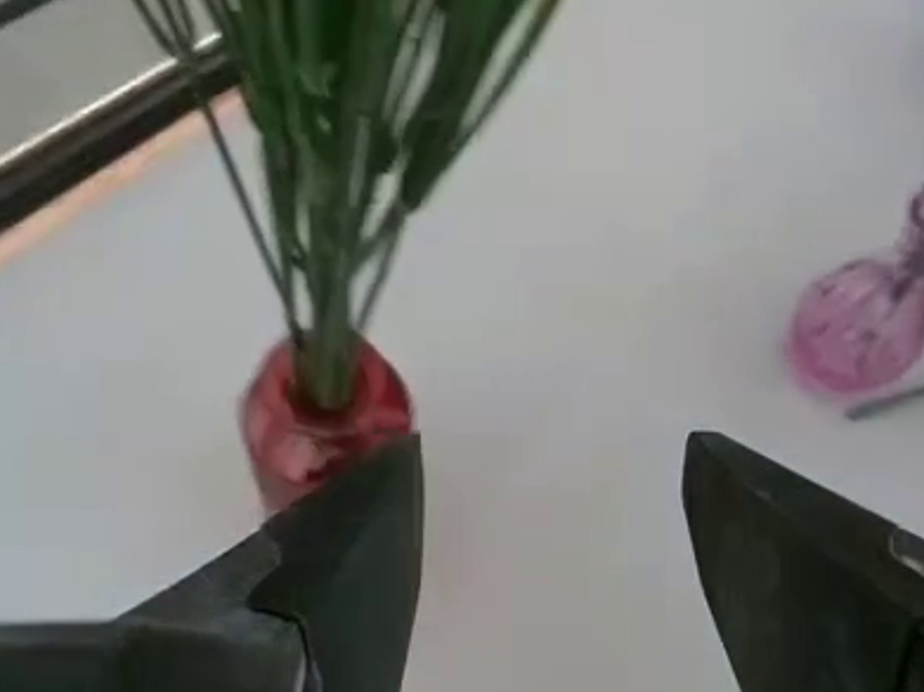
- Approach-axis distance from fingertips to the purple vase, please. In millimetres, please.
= 239
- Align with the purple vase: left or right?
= right
